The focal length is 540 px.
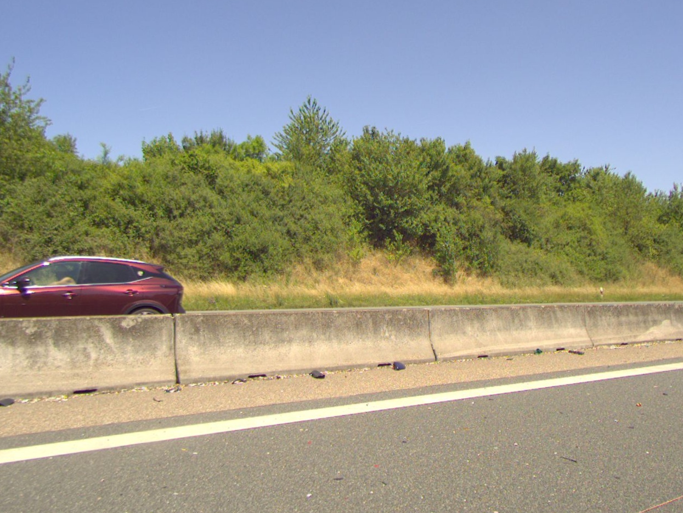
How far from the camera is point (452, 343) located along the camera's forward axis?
8871mm

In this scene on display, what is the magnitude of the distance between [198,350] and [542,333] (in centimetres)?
640

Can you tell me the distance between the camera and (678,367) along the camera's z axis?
26.0 ft

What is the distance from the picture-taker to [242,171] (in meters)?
34.1

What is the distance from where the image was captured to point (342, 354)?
7.67 metres

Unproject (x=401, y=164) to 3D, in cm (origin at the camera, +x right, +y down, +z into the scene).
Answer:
(418, -612, 3747)

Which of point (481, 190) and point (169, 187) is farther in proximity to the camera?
point (481, 190)

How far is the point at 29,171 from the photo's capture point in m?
27.8

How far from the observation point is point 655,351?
954 centimetres

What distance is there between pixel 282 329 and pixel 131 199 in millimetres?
25337

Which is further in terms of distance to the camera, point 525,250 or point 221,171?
point 525,250

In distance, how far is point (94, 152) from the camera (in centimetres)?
3064

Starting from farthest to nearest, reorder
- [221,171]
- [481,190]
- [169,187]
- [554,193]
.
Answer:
1. [554,193]
2. [481,190]
3. [221,171]
4. [169,187]

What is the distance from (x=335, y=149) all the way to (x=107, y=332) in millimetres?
38344

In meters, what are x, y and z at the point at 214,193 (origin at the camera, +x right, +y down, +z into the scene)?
(-7.36, -3.47, 31.24)

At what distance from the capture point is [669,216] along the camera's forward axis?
189ft

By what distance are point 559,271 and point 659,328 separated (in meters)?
31.7

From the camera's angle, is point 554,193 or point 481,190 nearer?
point 481,190

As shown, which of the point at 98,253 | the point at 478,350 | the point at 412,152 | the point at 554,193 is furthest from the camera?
the point at 554,193

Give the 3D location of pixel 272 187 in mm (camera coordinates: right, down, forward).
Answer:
(-4266, -4155, 33622)

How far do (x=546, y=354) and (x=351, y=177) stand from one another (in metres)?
31.8

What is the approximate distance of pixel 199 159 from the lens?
3194 cm

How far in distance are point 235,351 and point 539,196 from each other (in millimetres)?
50459
